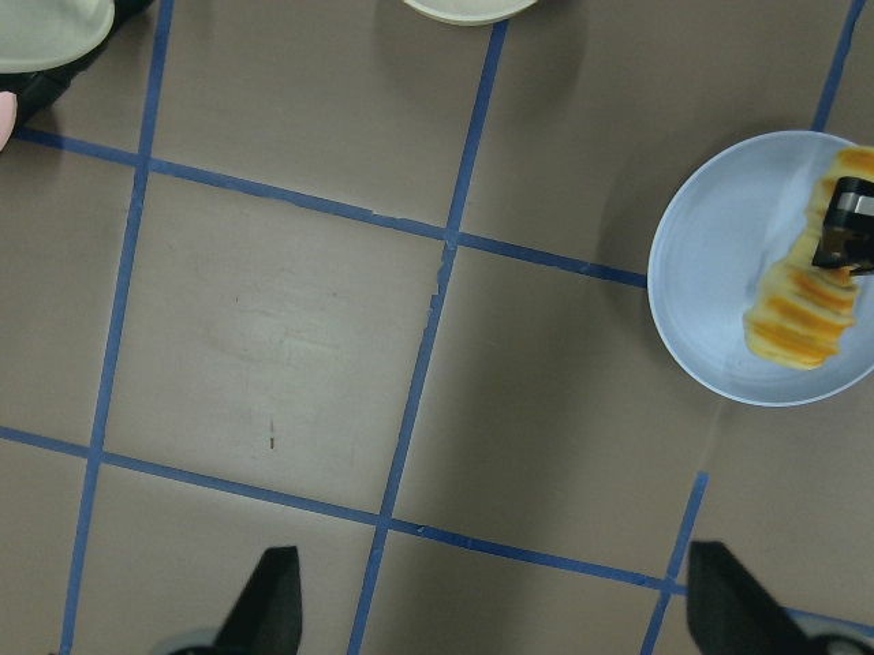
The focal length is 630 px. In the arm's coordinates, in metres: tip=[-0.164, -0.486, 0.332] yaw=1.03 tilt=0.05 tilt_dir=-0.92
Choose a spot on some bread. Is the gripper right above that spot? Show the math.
Bread: at (799, 317)
Where the gripper would land: (464, 337)
Offset right in the image ~ 0.218 m
Offset up in the image ~ 0.025 m
Image right, in the arm's axes = (cos(yaw), sin(yaw)) = (cos(1.03), sin(1.03)) = (0.515, 0.857)
Image up, in the arm's axes = (-sin(yaw), cos(yaw)) = (-0.857, 0.515)
Move = offset right * image right + offset up * image up = 0.218 * (0.515, 0.857) + 0.025 * (-0.857, 0.515) = (0.091, 0.200) m
New position = tip + move = (-0.164, -0.486) + (0.091, 0.200) = (-0.073, -0.286) m
Length of the move = sqrt(0.091**2 + 0.200**2) = 0.220 m
Lined up (within 0.02 m)? 0.220 >= 0.02, so no
